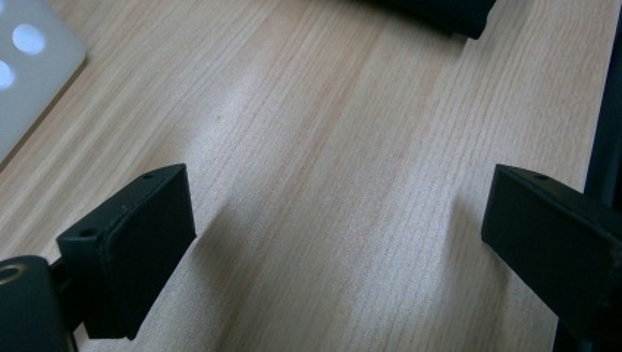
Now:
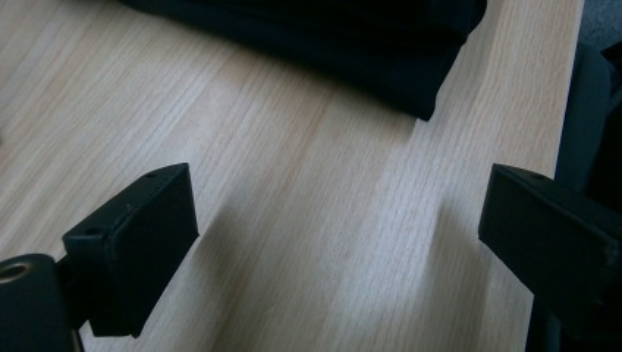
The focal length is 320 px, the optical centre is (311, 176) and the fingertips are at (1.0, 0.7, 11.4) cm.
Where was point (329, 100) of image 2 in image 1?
[382, 28]
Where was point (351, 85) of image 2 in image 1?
[402, 15]
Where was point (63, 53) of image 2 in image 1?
out of view
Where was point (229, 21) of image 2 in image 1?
out of view
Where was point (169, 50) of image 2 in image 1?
out of view
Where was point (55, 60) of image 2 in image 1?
out of view
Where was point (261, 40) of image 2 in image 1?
out of view
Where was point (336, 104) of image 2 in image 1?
[389, 32]
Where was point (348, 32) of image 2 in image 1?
out of view
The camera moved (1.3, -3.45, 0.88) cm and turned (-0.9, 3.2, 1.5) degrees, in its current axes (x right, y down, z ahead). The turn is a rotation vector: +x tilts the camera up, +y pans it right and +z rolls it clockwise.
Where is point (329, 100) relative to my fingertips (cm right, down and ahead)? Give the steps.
Match in image 1: (382, 28)
Lens distortion: small
With the camera's turn undone = (382, 28) rotated by (0.9, -3.2, -1.5) degrees = (360, 22)
Parallax in y = 22 - 100 = -78 px
Pixels from centre = 22 - 176 = -154 px
Depth = (focal length * move down - pixels from centre * move ahead) / parallax = (320 * (-3.45) - (-154) * 0.88) / (-78) = (-1104 - (-135.52)) / (-78) = -968.48 / (-78) = 12.4 cm
Right of the camera = (x - centre x) * depth / focal length = (329 - 311) * 12.4 / 320 = 0.7 cm
Down from the camera = (y - centre y) * depth / focal length = (100 - 176) * 12.4 / 320 = -2.9 cm
Offset = (right, down, depth) - fingertips = (0.7, -2.9, 12.4) - (1.0, 0.7, 11.4) = (-0.3, -3.6, 1.0) cm
Would the fingertips close on that exact spot? no
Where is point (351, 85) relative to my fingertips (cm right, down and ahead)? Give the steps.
Match in image 1: (402, 15)
Lens distortion: small
With the camera's turn undone = (402, 15) rotated by (0.9, -3.2, -1.5) degrees = (379, 9)
Parallax in y = 9 - 85 = -76 px
Pixels from centre = 9 - 176 = -167 px
Depth = (focal length * move down - pixels from centre * move ahead) / parallax = (320 * (-3.45) - (-167) * 0.88) / (-76) = (-1104 - (-146.96)) / (-76) = -957.04 / (-76) = 12.6 cm
Right of the camera = (x - centre x) * depth / focal length = (351 - 311) * 12.6 / 320 = 1.6 cm
Down from the camera = (y - centre y) * depth / focal length = (85 - 176) * 12.6 / 320 = -3.6 cm
Offset = (right, down, depth) - fingertips = (1.6, -3.6, 12.6) - (1.0, 0.7, 11.4) = (0.6, -4.3, 1.2) cm
Would the fingertips close on that exact spot? no
